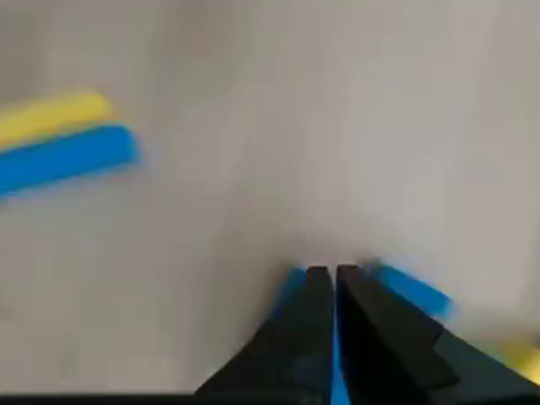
Input: Find the distance between the yellow block seen at (3, 128) and the camera. Tell me briefly.
Output: It's about 19.3 centimetres away.
Input: How far laterally do the gripper fingers have to travel to be aligned with the yellow block seen at (3, 128)? Tell me briefly.
Output: About 11.7 centimetres to the left.
Input: Which way, up or down in its own camera frame, should the end effector shift to point directly at the yellow block seen at (3, 128)? Tell me briefly.
Output: Up from the camera's view.
